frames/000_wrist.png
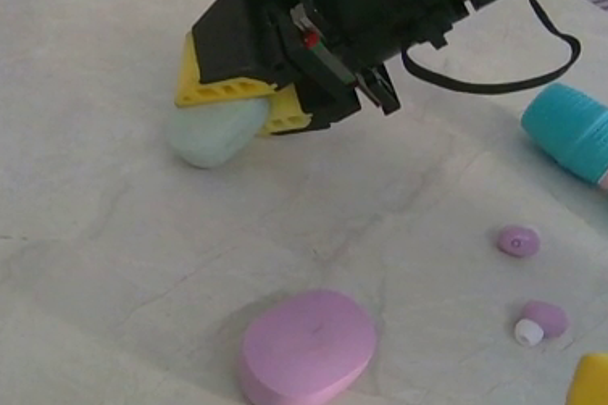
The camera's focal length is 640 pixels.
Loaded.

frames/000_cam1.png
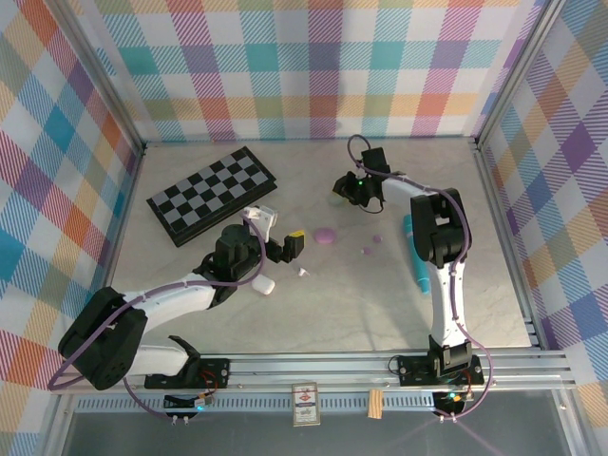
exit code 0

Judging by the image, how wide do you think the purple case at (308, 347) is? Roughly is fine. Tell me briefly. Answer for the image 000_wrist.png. Around 41mm, I'd say.
